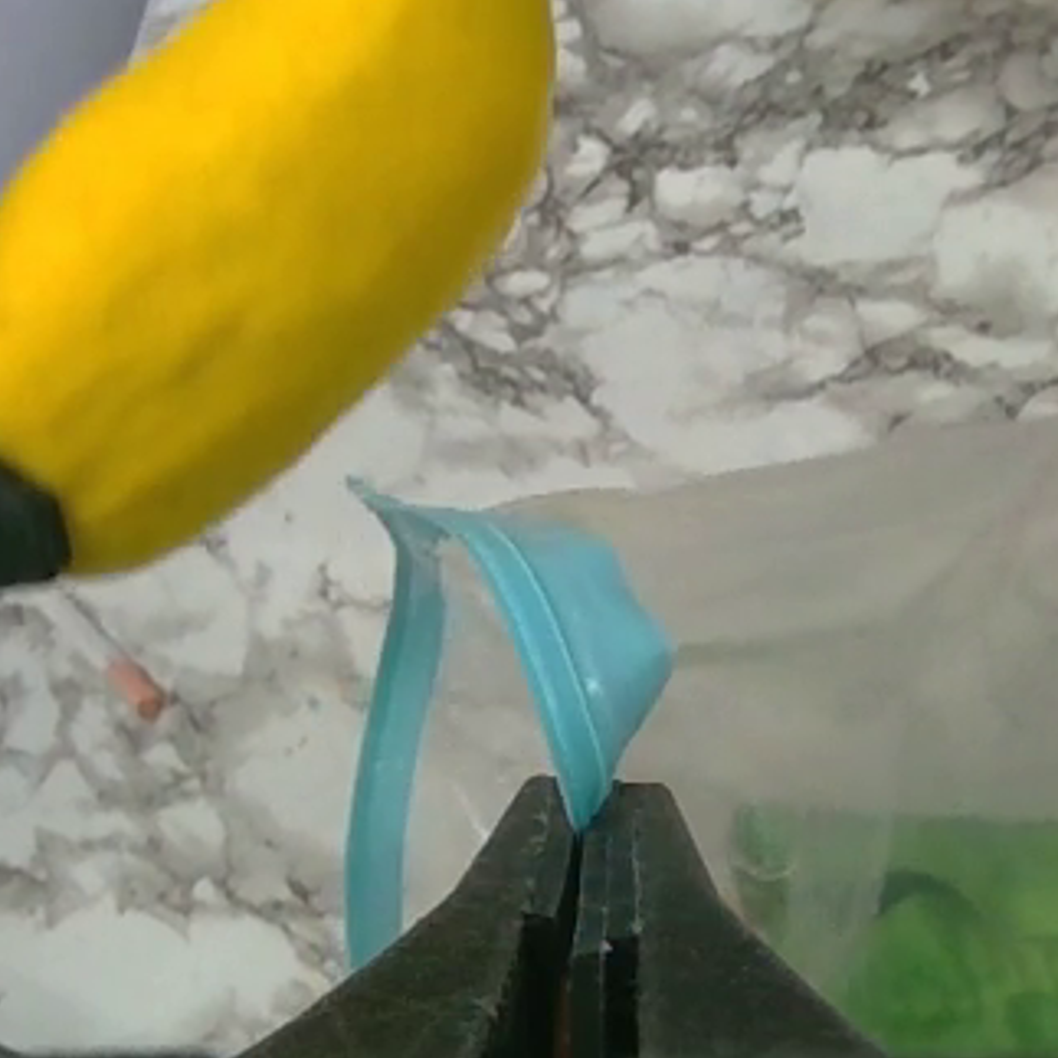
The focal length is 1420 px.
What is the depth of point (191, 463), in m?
0.194
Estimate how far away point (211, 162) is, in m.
0.175
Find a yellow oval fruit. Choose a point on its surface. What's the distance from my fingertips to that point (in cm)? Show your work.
Where the fingertips would meet: at (596, 811), depth ≈ 14.9 cm
Yellow oval fruit: at (250, 217), depth ≈ 17.8 cm
Forward = object depth − fingertip depth = 17.8 − 14.9 = 2.9 cm
Right of the fingertips ≈ -4.5 cm
Down from the fingertips ≈ -7.1 cm
Distance = √(forward² + right² + down²) = √(2.9² + (-4.5)² + (-7.1)²) = 8.9 cm
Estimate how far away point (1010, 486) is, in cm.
39.4
